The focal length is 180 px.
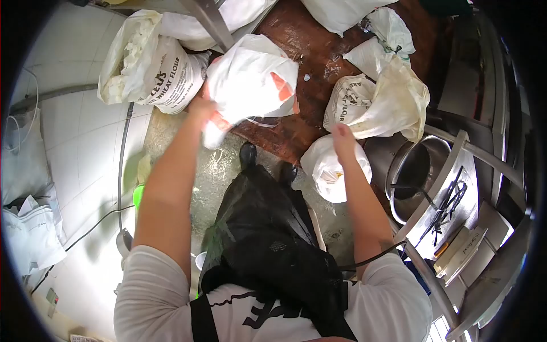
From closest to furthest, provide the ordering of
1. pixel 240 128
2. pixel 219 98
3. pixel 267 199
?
pixel 219 98 < pixel 267 199 < pixel 240 128

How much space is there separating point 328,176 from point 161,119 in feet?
3.597

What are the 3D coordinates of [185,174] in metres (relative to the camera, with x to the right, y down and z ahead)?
(-0.156, 0.001, 0.301)

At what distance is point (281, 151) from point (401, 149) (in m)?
0.657

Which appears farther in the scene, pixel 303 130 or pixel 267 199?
pixel 303 130

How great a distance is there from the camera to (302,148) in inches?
39.21

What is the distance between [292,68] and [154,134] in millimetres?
1033

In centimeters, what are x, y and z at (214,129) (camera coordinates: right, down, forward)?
(-16.6, -13.5, 50.5)

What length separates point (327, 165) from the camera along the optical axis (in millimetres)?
682

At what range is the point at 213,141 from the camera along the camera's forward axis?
51.5 centimetres

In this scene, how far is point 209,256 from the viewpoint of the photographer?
45.2 centimetres

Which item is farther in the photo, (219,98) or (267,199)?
(267,199)

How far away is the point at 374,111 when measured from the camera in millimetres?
551

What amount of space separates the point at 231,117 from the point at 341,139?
1.230 feet

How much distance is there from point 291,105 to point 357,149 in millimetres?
388

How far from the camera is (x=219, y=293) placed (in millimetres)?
200

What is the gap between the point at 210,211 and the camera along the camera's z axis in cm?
132.8

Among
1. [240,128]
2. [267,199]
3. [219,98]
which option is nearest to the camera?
[219,98]

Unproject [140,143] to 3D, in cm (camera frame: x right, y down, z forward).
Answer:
(-92.6, -21.8, 99.3)

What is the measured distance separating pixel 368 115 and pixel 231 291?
0.697 metres

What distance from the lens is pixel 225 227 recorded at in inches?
20.00

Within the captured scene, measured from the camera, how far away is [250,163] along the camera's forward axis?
1079 mm

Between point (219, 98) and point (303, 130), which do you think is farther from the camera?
point (303, 130)
